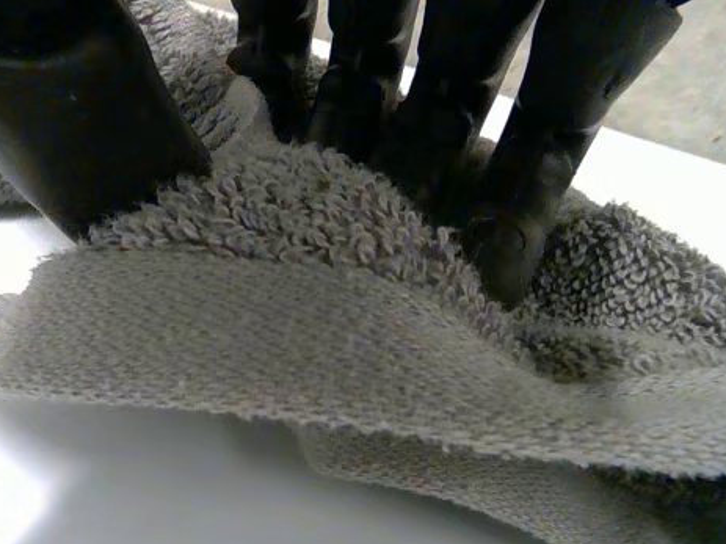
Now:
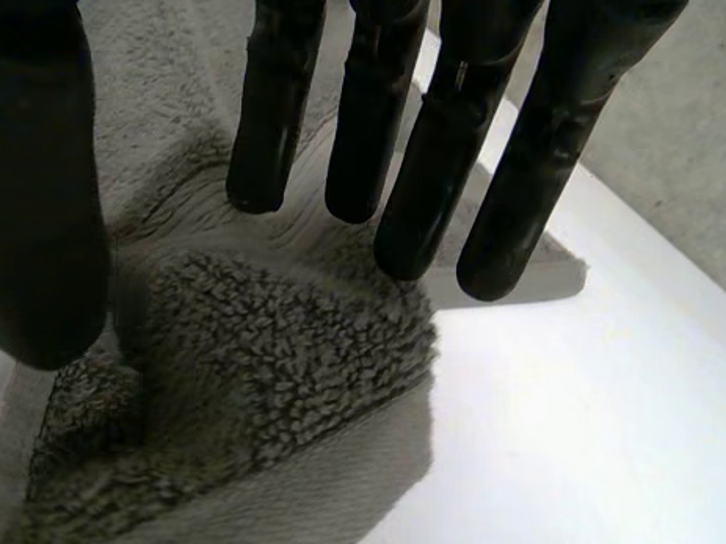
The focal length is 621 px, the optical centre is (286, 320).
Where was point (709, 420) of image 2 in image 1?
out of view
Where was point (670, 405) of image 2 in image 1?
out of view
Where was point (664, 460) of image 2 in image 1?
out of view
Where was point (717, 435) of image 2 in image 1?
out of view
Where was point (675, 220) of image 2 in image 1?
out of view
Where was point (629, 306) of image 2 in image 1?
out of view
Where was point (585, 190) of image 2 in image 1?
[643, 154]
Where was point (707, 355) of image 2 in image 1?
out of view
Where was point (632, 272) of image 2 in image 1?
out of view
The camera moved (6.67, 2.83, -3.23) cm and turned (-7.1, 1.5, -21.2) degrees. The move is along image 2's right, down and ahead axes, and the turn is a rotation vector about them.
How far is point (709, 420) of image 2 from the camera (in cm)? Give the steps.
Same point in image 1: out of view, so can't triangulate
Depth by eye ≈ 40.8 cm
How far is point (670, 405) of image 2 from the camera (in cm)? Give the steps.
Same point in image 1: out of view, so can't triangulate
Depth by eye ≈ 39.7 cm
